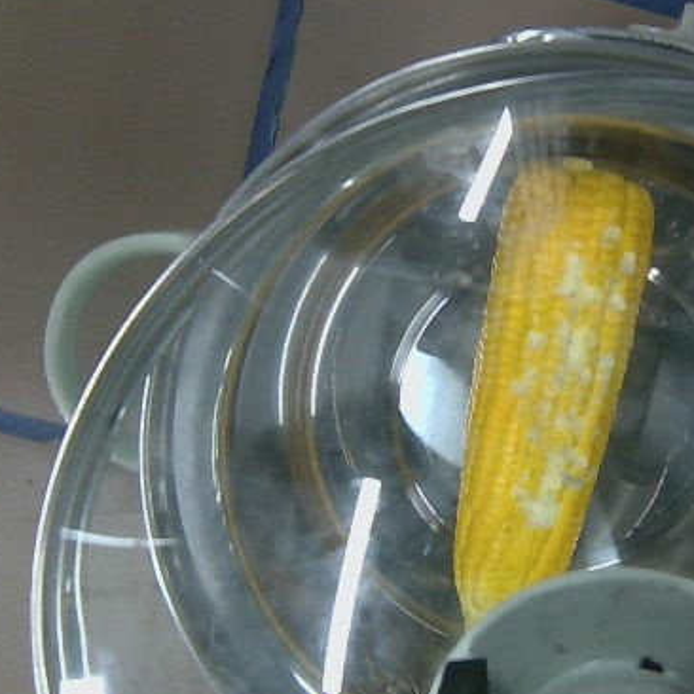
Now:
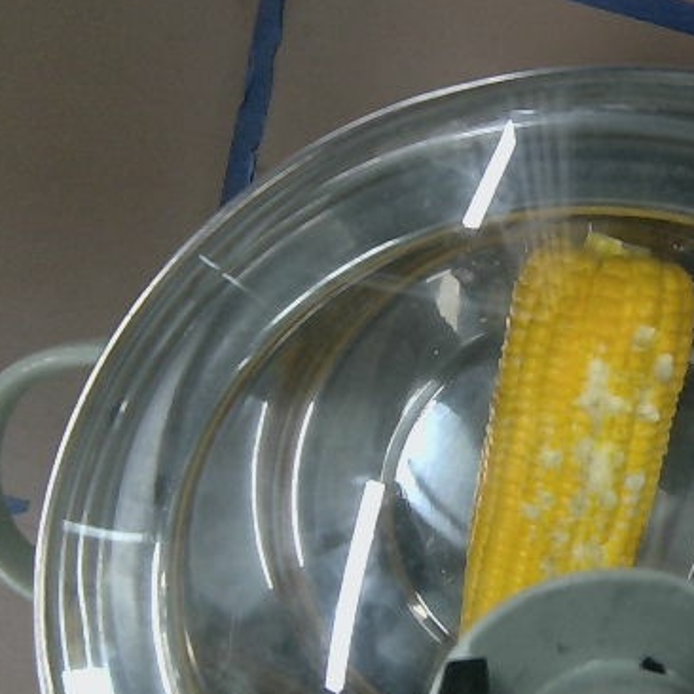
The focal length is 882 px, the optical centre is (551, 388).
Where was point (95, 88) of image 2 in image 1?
[139, 57]
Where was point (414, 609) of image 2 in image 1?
[417, 503]
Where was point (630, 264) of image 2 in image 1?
[600, 176]
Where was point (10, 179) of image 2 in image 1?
[62, 137]
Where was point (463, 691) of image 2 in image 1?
on the gripper
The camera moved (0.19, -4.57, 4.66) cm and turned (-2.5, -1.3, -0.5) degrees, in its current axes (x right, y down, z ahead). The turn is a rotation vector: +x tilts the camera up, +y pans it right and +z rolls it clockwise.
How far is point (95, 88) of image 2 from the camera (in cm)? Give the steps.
In image 1: (139, 57)
Lens distortion: small
Corrected for the turn = (139, 57) rotated by (2.5, 1.3, 0.5) degrees = (159, 12)
Parallax in y = 12 - 88 = -76 px
Pixels from centre = 12 - 388 = -376 px
Depth = (focal length × move down - pixels from centre × move ahead) / parallax = (882 × (-4.57) - (-376) × 4.66) / (-76) = (-4030.74 - (-1752.16)) / (-76) = -2278.58 / (-76) = 30.0 cm
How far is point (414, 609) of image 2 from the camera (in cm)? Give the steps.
In image 1: (417, 503)
Lens distortion: small
Corrected for the turn = (417, 503) rotated by (2.5, 1.3, 0.5) degrees = (437, 463)
Parallax in y = 463 - 609 = -146 px
Pixels from centre = 463 - 388 = 75 px
Depth = (focal length × move down - pixels from centre × move ahead) / parallax = (882 × (-4.57) - 75 × 4.66) / (-146) = (-4030.74 - 349.5) / (-146) = -4380.24 / (-146) = 30.0 cm
